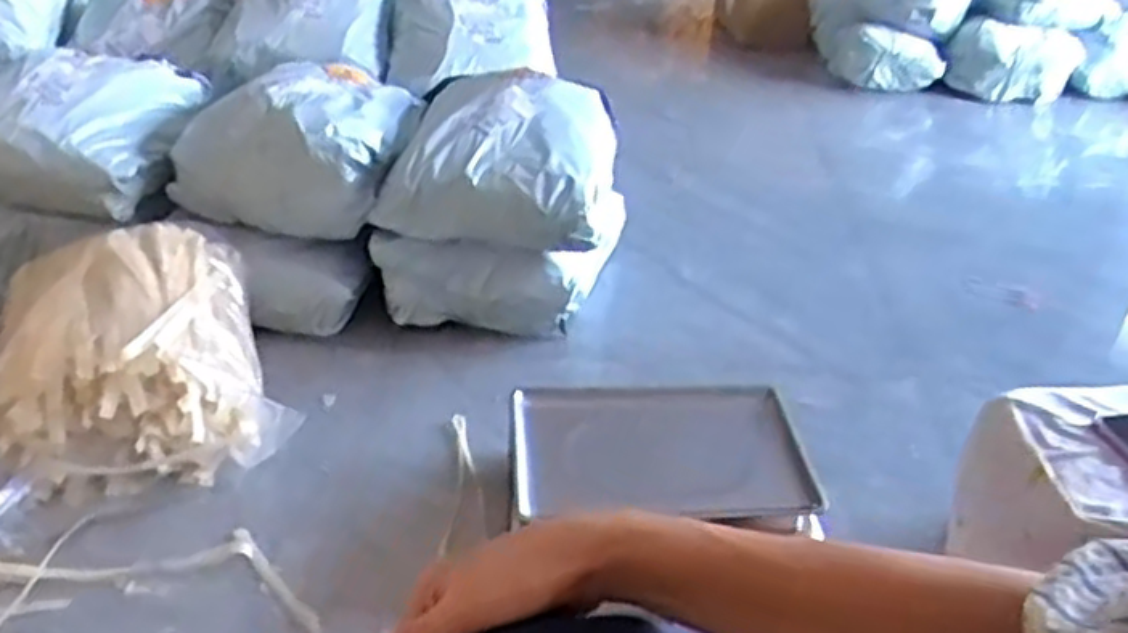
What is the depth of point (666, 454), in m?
1.146
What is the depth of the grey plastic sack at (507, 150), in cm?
156.1
